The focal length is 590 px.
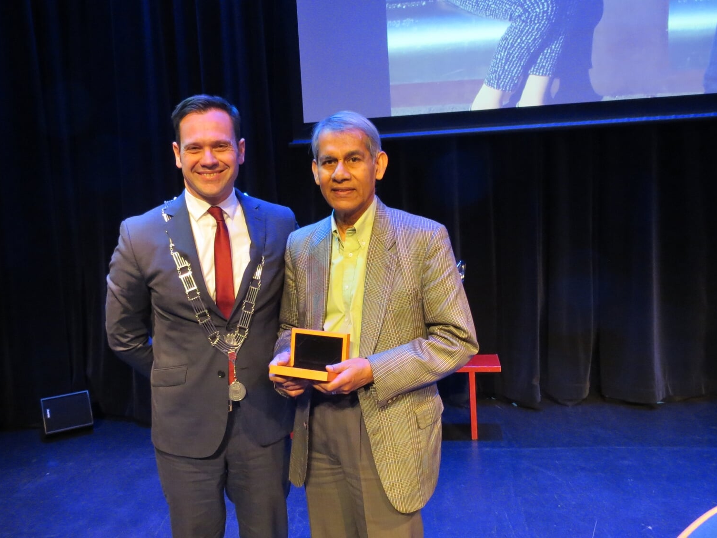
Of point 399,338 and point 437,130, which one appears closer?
point 399,338

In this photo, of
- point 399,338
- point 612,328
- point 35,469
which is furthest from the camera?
point 612,328

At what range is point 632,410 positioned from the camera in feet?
13.0

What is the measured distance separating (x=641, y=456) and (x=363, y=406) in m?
2.52

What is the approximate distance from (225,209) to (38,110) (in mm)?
3045

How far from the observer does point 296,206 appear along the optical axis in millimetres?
4192

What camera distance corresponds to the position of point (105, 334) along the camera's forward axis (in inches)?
165

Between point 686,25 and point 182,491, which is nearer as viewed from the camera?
point 182,491

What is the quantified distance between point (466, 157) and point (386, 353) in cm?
293

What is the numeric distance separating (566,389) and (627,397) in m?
0.40

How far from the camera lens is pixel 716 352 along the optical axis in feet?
13.4

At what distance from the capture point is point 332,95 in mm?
3880

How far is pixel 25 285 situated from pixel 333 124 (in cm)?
354

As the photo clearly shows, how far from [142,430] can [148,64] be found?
8.16ft

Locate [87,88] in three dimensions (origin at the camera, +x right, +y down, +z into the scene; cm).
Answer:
(-191, -127, 409)

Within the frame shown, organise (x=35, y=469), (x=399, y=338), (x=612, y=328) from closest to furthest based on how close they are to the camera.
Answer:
(x=399, y=338)
(x=35, y=469)
(x=612, y=328)

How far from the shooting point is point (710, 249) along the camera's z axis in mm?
4031

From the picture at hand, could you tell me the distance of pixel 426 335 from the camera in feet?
5.03

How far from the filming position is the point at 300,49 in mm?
3882

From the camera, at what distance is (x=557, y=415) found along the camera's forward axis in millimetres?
3920

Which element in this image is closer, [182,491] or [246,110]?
[182,491]

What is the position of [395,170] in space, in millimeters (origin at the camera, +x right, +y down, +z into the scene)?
(257, -694, 4127)

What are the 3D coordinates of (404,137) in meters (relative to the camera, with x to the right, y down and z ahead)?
(0.29, -0.85, 3.79)
